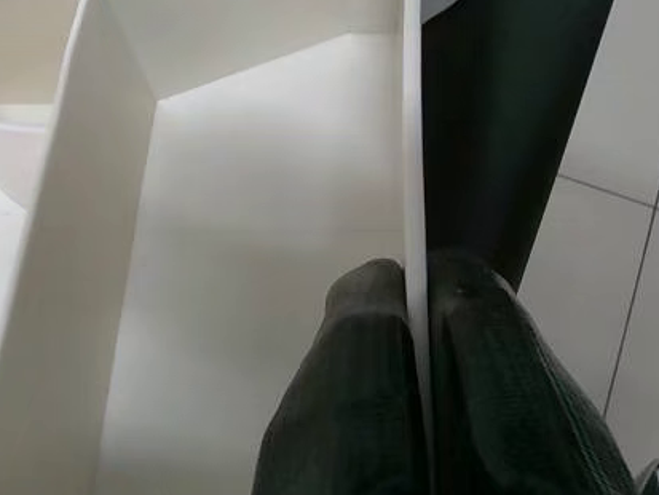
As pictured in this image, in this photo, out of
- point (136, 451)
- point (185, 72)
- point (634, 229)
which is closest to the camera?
point (136, 451)

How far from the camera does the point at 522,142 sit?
0.490 feet

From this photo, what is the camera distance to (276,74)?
6.72 inches

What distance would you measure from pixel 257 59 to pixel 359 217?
55 millimetres

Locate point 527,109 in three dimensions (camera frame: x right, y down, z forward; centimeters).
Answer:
(4.7, -3.3, 15.3)

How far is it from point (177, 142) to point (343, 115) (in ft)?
0.139

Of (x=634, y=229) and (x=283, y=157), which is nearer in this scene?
(x=283, y=157)

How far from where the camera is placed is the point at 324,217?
0.149 meters

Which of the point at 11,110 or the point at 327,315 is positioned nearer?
the point at 327,315

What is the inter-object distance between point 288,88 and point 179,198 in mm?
40

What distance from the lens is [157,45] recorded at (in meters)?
0.159

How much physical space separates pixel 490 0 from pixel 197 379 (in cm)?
11.6

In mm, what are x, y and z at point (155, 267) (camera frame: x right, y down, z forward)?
(-39, 4, 150)

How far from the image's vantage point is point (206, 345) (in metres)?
0.138

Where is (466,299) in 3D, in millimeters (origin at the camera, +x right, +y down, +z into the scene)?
(15, 6, 73)

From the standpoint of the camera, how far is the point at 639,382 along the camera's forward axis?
81.1 cm

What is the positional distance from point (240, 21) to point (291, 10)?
0.013m

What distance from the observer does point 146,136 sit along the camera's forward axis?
0.543 feet

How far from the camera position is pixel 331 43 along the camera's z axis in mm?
171

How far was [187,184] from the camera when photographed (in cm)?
16.0

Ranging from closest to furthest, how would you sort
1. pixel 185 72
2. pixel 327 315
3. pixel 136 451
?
pixel 327 315
pixel 136 451
pixel 185 72

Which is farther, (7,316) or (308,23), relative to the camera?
(308,23)

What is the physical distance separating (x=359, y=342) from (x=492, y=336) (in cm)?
1.4
